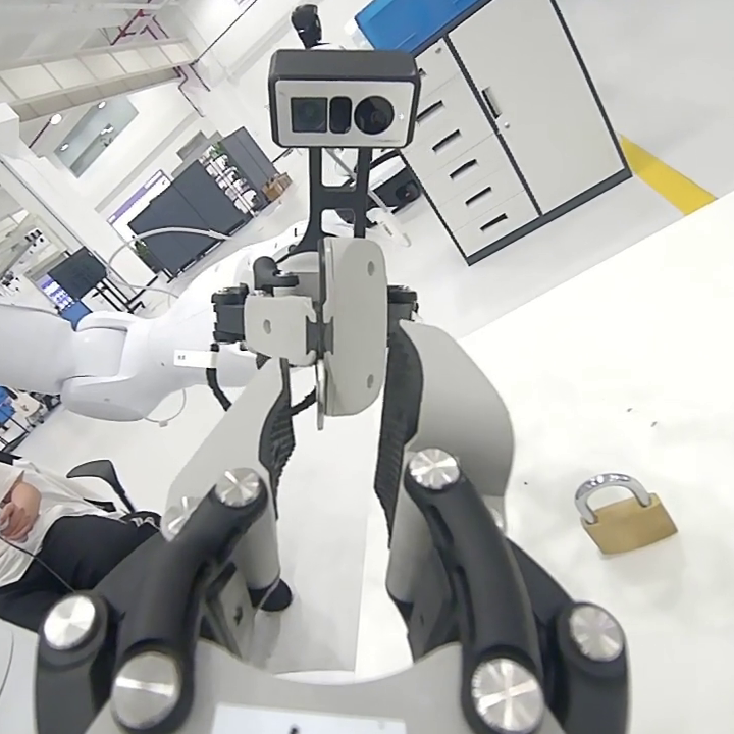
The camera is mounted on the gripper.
* **the padlock physical width:** 1.8 in.
* **spatial distance the grey drawer cabinet near column 519, row 122 to the padlock near column 626, row 523:** 84.1 in.
